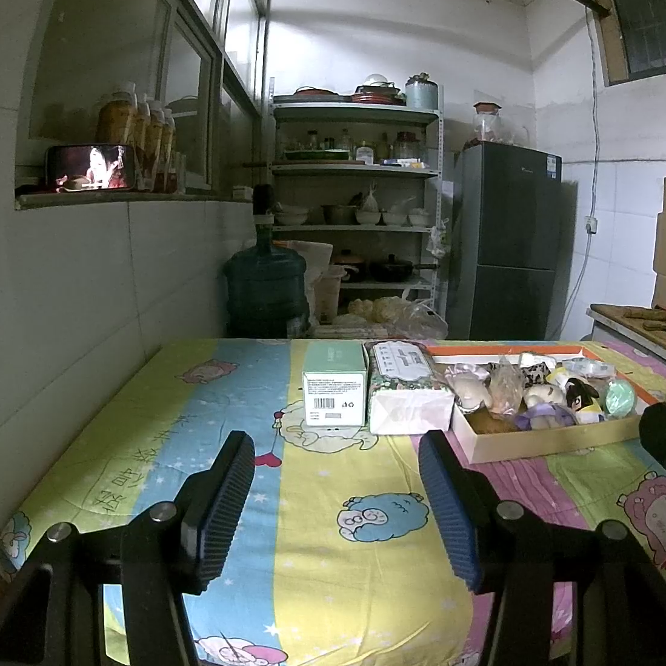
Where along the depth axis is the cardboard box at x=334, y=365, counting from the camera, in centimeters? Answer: Around 38.5 cm.
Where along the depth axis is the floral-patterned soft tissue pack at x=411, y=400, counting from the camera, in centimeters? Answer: Around 36.1 cm.
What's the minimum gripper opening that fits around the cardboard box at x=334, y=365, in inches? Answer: Around 2.5 in.
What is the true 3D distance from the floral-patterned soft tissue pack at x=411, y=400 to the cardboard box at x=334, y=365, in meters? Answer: Around 0.087 m.
